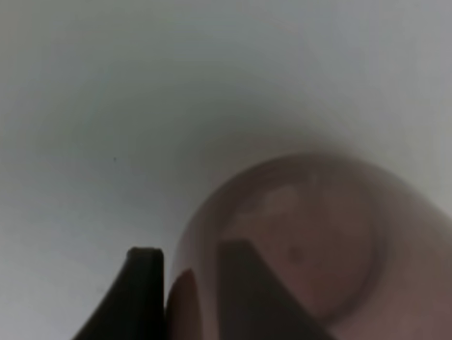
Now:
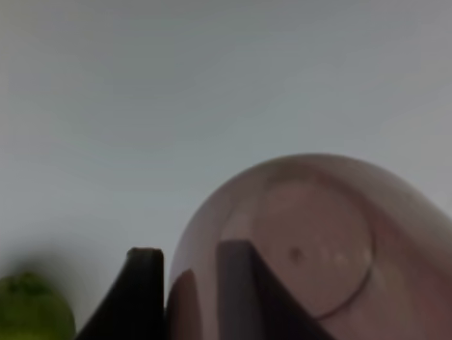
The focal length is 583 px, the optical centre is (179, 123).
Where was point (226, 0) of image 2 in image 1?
out of view
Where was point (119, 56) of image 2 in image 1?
out of view
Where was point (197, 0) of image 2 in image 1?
out of view
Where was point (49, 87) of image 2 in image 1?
out of view
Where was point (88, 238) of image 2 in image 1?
out of view
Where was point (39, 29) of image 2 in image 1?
out of view
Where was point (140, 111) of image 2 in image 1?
out of view
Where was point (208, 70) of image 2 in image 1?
out of view
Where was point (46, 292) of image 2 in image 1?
out of view
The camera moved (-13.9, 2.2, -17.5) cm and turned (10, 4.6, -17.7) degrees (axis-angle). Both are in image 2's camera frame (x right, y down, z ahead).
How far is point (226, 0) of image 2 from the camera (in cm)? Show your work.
Same point in image 1: out of view, so can't triangulate
Estimated depth ≈ 30.5 cm
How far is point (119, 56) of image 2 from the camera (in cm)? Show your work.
Same point in image 1: out of view, so can't triangulate
Estimated depth ≈ 30.5 cm
